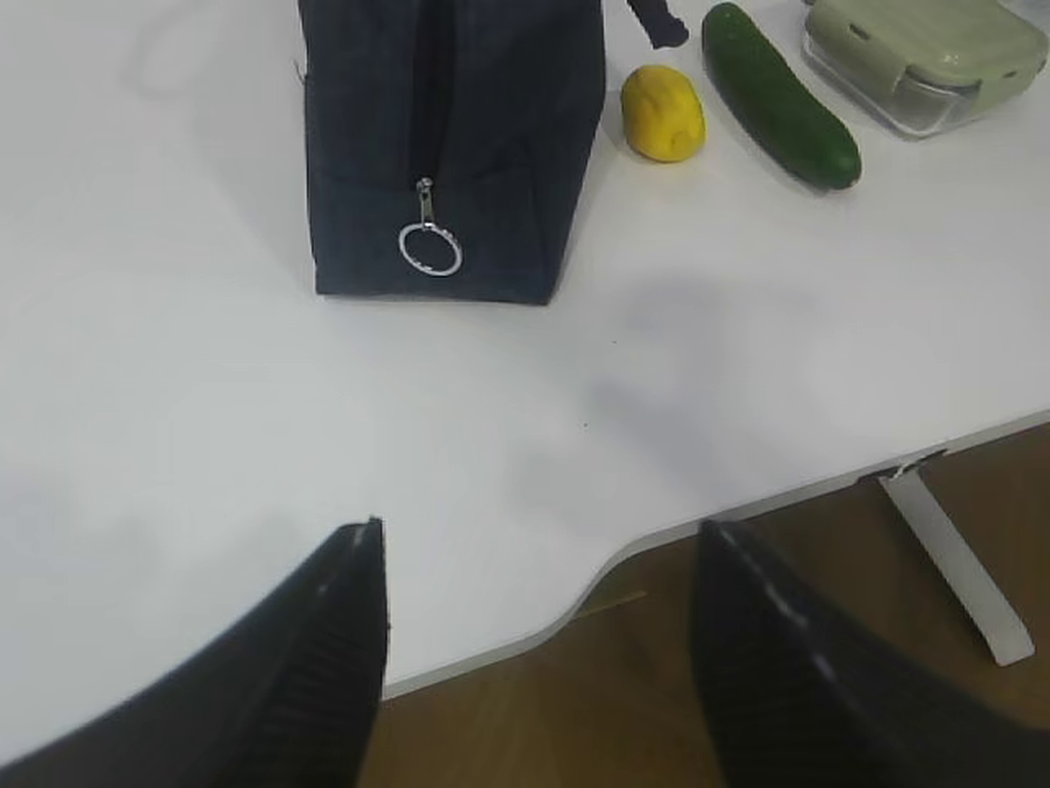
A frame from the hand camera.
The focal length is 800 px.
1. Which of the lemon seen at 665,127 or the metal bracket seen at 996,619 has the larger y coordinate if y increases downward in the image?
the metal bracket
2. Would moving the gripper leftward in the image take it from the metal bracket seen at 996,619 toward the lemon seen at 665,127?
yes
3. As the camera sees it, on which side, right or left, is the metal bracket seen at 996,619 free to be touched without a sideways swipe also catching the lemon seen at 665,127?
right
